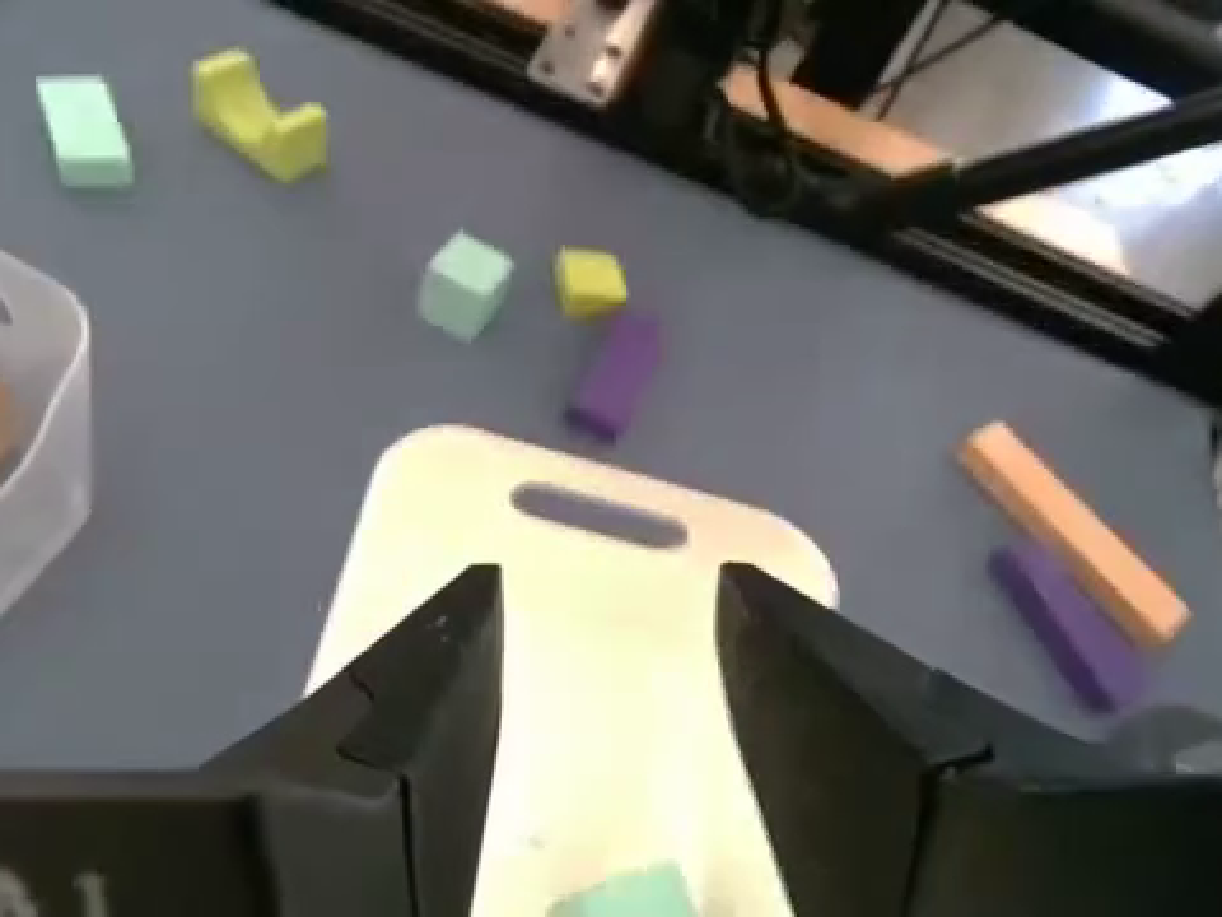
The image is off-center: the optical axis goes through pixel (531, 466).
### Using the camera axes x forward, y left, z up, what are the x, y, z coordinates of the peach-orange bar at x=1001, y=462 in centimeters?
(39.6, -22.7, 0.2)

